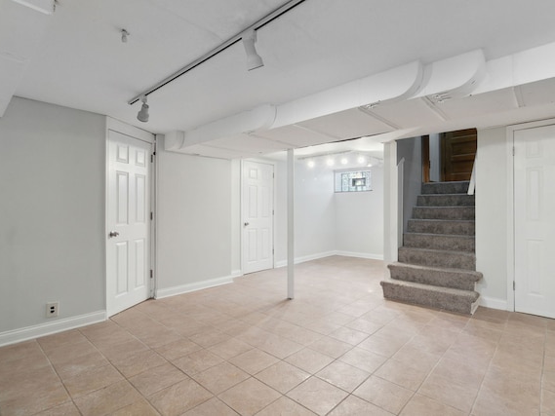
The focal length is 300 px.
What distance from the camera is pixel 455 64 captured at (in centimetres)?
197

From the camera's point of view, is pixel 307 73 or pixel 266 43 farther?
pixel 307 73

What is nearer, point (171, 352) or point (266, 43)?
point (266, 43)

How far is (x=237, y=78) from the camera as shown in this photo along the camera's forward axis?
239 cm

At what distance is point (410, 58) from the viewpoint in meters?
2.04

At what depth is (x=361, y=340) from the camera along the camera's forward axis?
2798mm

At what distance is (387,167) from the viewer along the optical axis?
14.2 ft

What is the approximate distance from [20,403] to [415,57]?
353 centimetres

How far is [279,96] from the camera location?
279 cm

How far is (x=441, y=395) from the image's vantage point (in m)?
1.96

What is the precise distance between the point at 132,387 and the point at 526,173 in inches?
177

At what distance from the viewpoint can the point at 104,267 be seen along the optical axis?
11.5 ft

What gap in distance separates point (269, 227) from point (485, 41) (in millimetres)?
4811

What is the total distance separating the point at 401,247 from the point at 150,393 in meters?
3.67

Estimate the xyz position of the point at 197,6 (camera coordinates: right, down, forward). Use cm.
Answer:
(-41, -104, 155)

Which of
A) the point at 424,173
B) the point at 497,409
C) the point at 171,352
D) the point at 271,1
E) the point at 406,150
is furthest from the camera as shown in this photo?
the point at 424,173

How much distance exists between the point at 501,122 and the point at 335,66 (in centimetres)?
254

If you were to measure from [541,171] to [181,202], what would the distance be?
4.65 meters

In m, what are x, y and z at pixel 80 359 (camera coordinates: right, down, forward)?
(-1.67, 1.29, 2.59)

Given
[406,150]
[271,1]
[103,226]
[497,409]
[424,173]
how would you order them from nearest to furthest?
[271,1] < [497,409] < [103,226] < [406,150] < [424,173]

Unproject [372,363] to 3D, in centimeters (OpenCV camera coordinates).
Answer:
(78, 127, 238)

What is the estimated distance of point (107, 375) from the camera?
2320 mm

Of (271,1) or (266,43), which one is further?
(266,43)
